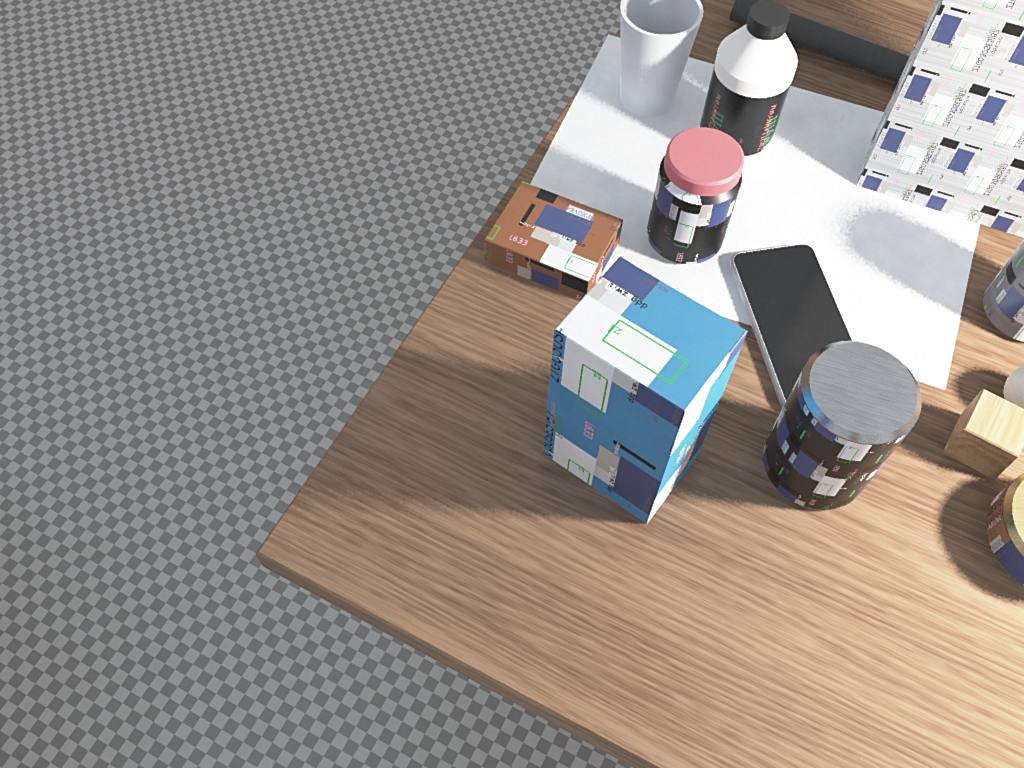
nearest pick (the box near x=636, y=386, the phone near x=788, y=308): box
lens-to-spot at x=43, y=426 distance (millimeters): 1467
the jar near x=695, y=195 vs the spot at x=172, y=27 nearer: jar near x=695, y=195
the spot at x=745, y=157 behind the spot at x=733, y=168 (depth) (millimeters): 118
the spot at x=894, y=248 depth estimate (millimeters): 797
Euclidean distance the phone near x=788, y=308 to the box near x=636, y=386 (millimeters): 260
